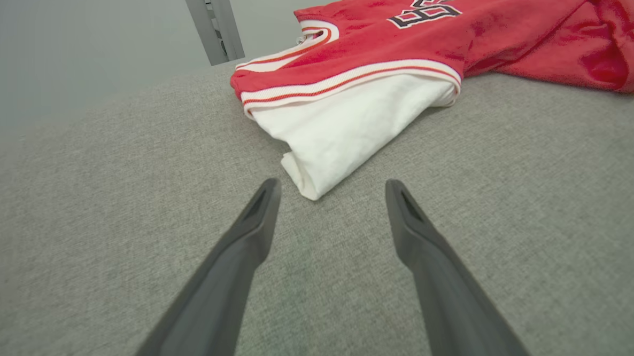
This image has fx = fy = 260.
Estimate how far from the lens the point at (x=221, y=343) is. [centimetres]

6

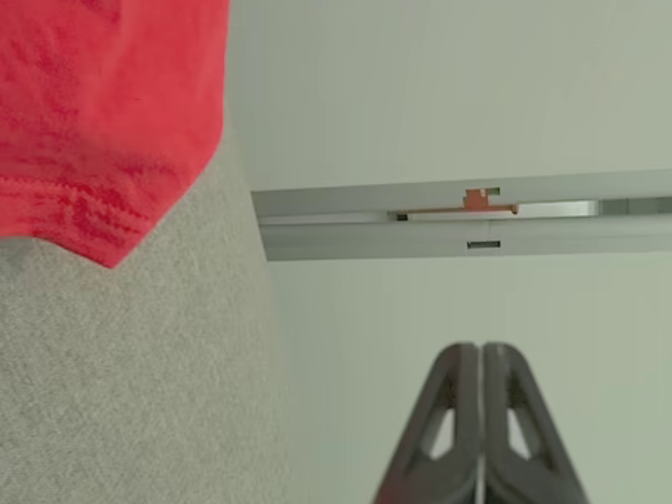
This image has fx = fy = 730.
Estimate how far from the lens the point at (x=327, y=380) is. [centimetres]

85

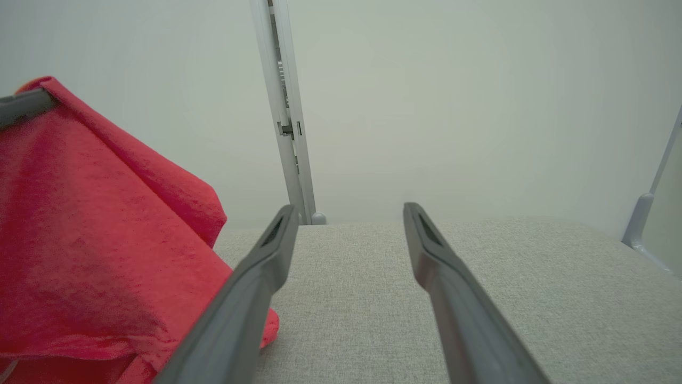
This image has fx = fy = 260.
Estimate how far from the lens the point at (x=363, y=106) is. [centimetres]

64

